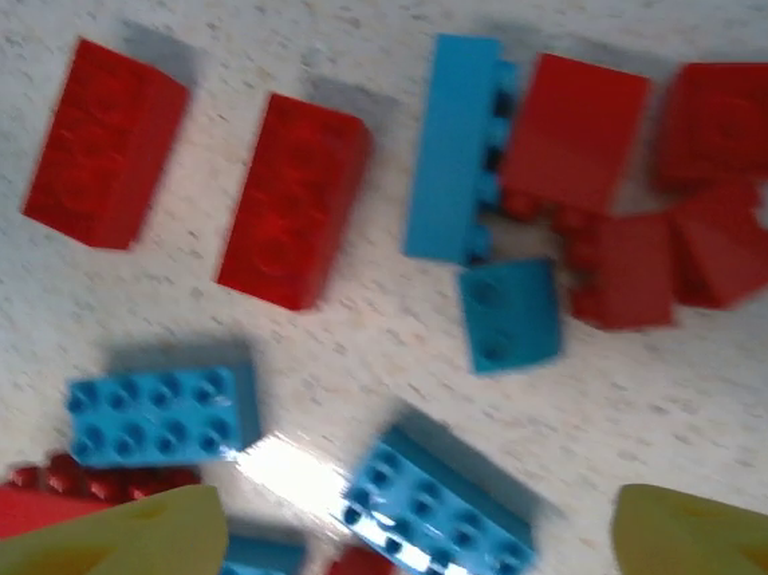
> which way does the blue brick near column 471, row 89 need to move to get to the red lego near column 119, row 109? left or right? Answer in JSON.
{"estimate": "left"}
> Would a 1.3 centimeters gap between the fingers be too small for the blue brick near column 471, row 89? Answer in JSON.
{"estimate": true}
